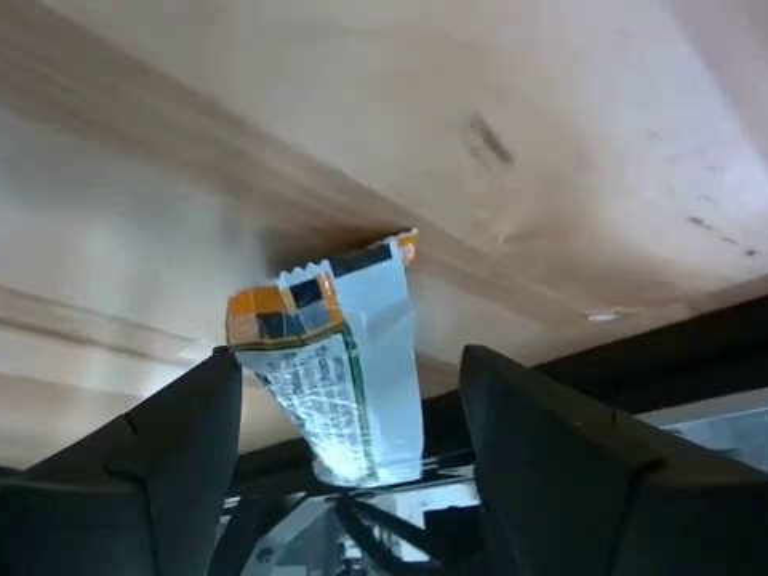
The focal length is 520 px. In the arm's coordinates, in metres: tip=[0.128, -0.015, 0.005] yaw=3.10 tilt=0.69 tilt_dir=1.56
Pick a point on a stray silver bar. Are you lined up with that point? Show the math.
Stray silver bar: pixel (336, 372)
Where the gripper would land if lowered vertically: (364, 373)
Error right in the image ≈ -0.006 m
Error up in the image ≈ 0.004 m
Image right, in the arm's axes = (cos(yaw), sin(yaw)) = (cos(3.10), sin(3.10)) = (-0.999, 0.042)
Image up, in the arm's axes = (-sin(yaw), cos(yaw)) = (-0.042, -0.999)
Move = error right × image right + error up × image up = -0.006 × (-0.999, 0.042) + 0.004 × (-0.042, -0.999) = (0.006, -0.004) m
Target = tip + move = (0.128, -0.015) + (0.006, -0.004) = (0.134, -0.019) m
Distance to move = √(0.006² + (-0.004)²) = 0.007 m
Lined up (within 0.02 m)? 0.007 < 0.02, so yes
